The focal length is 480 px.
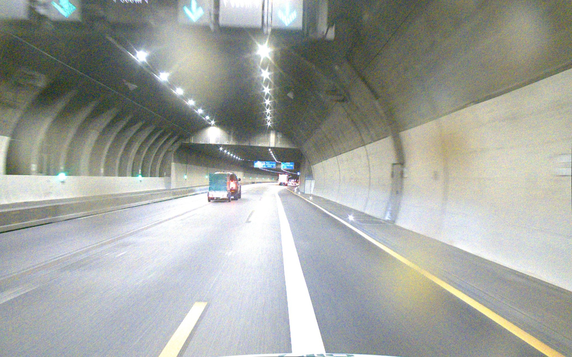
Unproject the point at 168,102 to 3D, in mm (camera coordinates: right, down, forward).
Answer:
(-9480, -5381, 37201)

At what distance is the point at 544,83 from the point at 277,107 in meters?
32.0

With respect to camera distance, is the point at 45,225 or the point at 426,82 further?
the point at 45,225

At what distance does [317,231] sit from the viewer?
593 inches

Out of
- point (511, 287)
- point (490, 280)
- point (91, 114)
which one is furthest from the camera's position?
point (91, 114)

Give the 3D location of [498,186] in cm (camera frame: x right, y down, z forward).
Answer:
(411, 20, 950)

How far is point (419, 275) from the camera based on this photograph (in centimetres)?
819

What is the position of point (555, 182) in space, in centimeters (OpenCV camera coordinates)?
(414, 11, 752)

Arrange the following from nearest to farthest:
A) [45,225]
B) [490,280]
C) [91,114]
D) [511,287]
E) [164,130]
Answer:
[511,287] → [490,280] → [45,225] → [91,114] → [164,130]

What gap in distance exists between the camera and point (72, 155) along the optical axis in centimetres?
3095

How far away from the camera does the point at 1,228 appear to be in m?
12.5

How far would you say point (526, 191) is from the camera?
8.45 meters

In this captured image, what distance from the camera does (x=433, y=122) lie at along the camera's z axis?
41.7 feet

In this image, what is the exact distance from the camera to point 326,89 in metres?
22.3

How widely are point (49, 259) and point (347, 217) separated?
13.2 metres

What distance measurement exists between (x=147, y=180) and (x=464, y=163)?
40379mm

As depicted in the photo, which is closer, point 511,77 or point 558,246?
point 558,246

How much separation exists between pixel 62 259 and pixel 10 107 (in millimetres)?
15077

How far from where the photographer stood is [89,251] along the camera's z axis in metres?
9.92

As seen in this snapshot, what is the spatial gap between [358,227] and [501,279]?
8.18 meters

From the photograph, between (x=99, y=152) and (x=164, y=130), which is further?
(x=164, y=130)

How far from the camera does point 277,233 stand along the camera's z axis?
14.0m

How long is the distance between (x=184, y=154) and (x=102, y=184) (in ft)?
91.8
